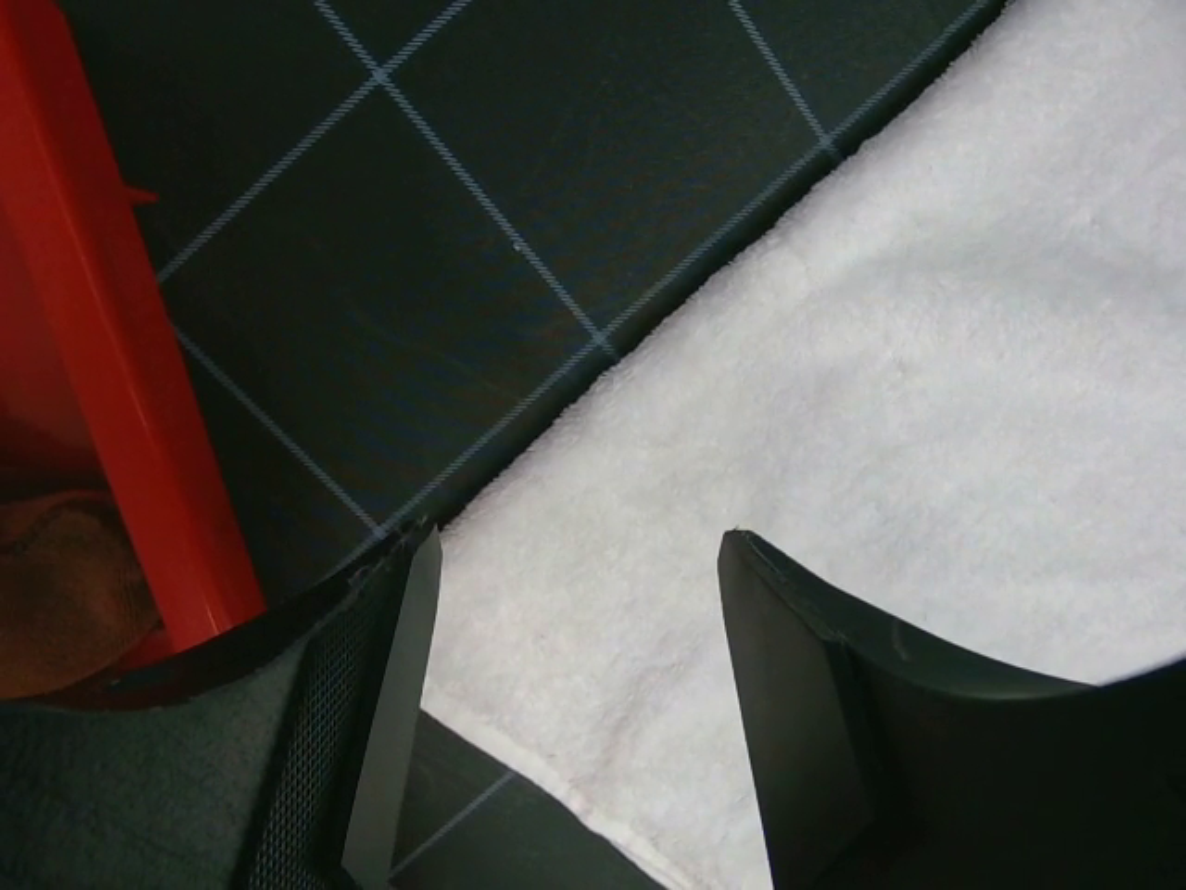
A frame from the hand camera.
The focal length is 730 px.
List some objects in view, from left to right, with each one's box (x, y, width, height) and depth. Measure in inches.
- brown cloth: [0, 491, 159, 208]; 8.5 in
- red plastic bin: [0, 0, 265, 651]; 6.4 in
- white towel: [424, 0, 762, 890]; 10.5 in

